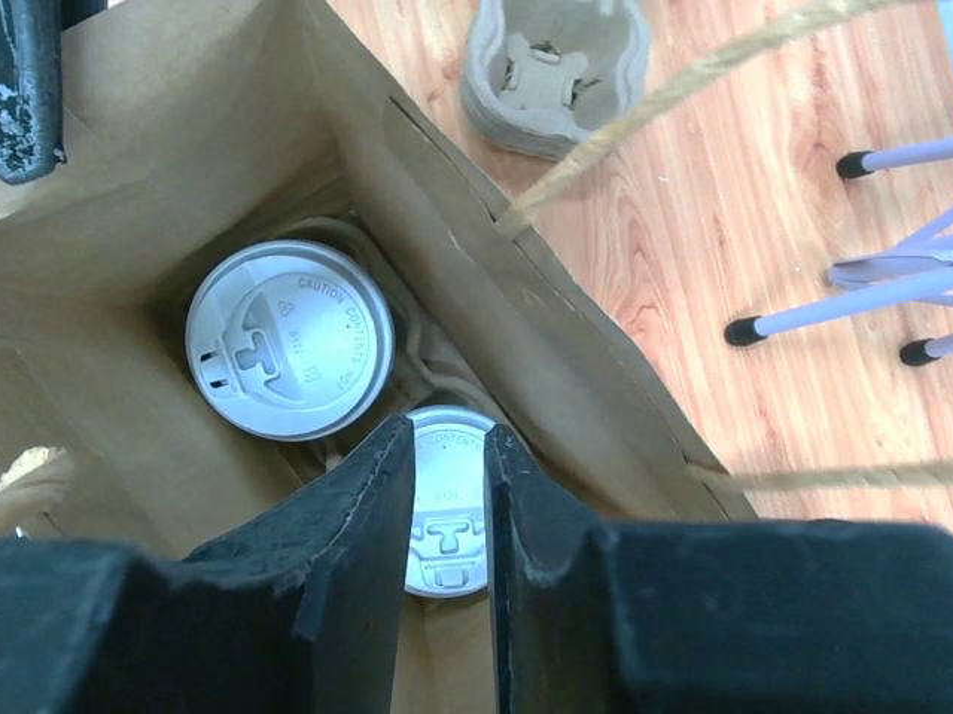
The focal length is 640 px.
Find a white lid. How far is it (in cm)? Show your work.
Location: (288, 326)
Edge pixels: (217, 268), (362, 413)
Apparent size = sqrt((362 - 217)^2 + (413 - 268)^2) = 205 px
Actual size ≈ 8.5 cm
Distance = focal length * actual size / apparent size = 640 * 8.5 / 205 = 26.5 cm
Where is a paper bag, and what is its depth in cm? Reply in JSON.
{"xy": [244, 130], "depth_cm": 19.1}
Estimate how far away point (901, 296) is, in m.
0.351
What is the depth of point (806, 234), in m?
0.484
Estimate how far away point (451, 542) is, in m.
0.293
